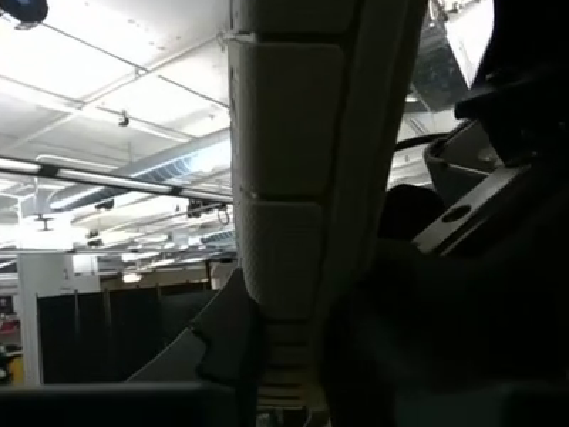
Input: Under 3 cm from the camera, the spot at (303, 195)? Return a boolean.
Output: False
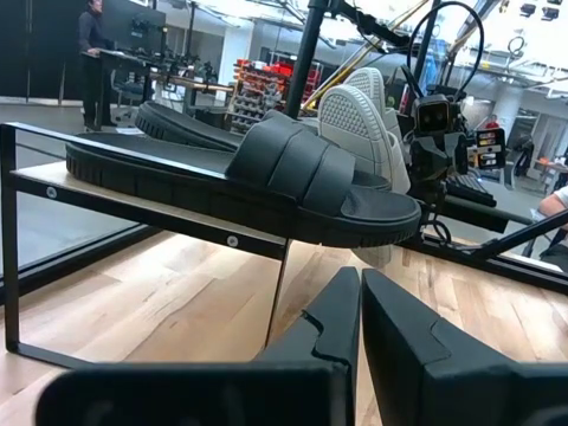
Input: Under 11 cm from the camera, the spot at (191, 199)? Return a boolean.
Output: False
